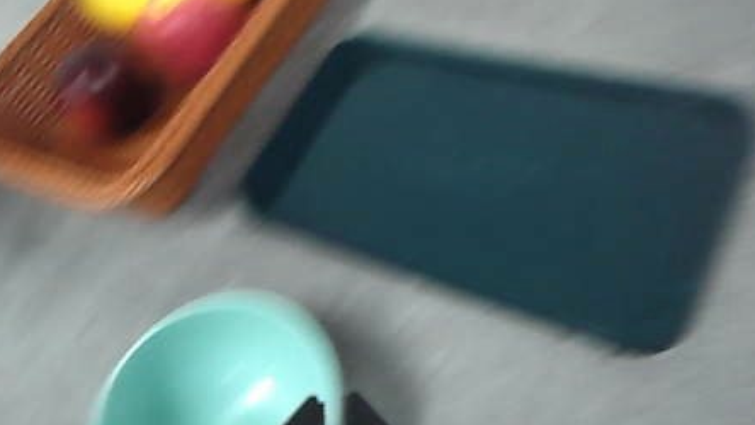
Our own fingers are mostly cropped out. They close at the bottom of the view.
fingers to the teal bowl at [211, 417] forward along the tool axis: 9.2 in
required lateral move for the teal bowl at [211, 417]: Left
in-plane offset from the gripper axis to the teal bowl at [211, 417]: Left by 2.4 in, down by 6.4 in
